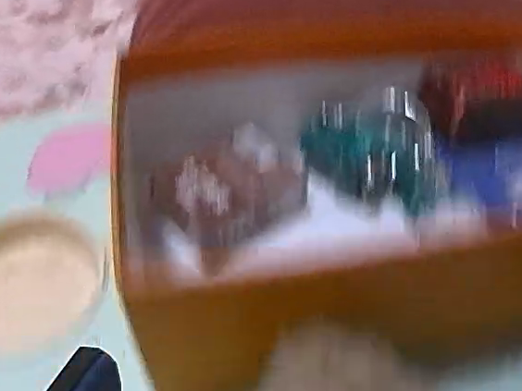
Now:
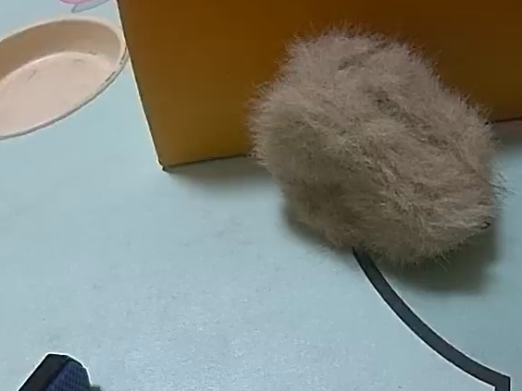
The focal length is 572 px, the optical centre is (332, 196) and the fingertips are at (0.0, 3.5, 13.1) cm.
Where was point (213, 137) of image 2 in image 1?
[203, 390]
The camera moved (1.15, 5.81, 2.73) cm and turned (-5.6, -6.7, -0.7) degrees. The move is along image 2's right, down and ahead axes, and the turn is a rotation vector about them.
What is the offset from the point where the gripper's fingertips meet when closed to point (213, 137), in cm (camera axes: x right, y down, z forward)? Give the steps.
Match in image 1: (203, 390)
Lens distortion: large, but it mostly cancels out here
Without the rotation = (203, 390) rotated by (5.6, 6.7, 0.7) degrees = (272, 325)
Parallax in y = 325 - 137 = 188 px
Pixels from centre = 325 - 196 = 129 px
Depth = (focal length × move down - pixels from centre × move ahead) / parallax = (572 × 5.81 - 129 × 2.73) / 188 = (3323.32 - 352.17) / 188 = 2971.15 / 188 = 15.8 cm
Right of the camera = (x - centre x) × depth / focal length = (213 - 332) × 15.8 / 572 = -3.3 cm
Down from the camera = (y - centre y) × depth / focal length = (137 - 196) × 15.8 / 572 = -1.6 cm
Offset = (right, down, depth) - fingertips = (-3.3, -1.6, 15.8) - (0.0, 3.5, 13.1) = (-3.3, -5.1, 2.7) cm
Between the fingers? no
